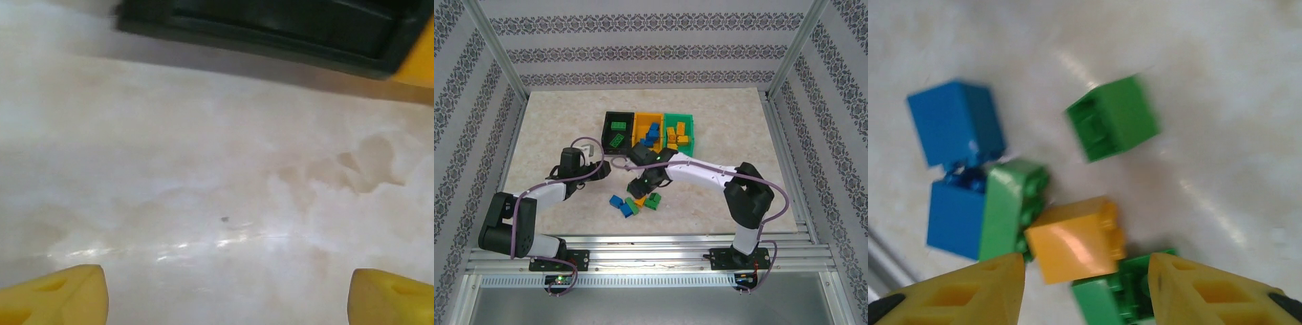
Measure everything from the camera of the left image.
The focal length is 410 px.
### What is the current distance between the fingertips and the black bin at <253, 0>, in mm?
91 millimetres

